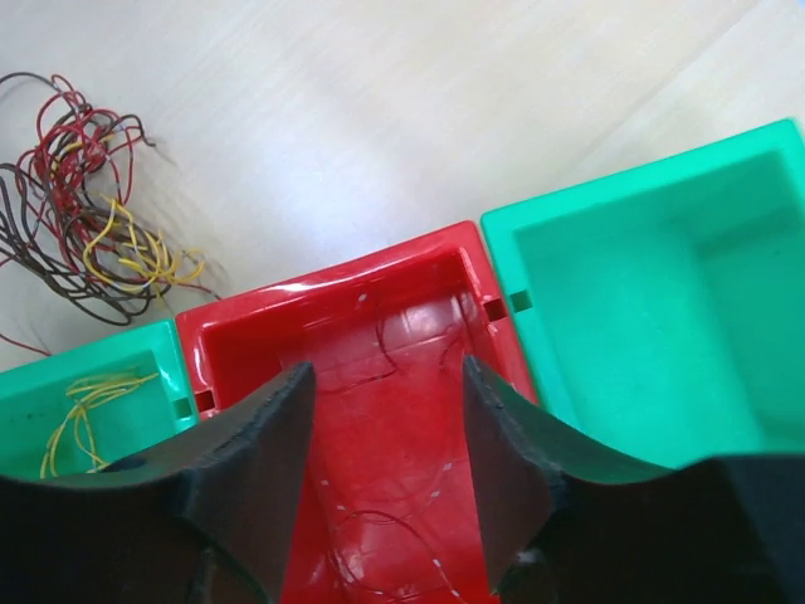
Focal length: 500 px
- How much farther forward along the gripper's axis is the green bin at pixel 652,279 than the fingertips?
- Around 8.8 centimeters
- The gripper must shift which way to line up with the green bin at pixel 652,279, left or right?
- Right
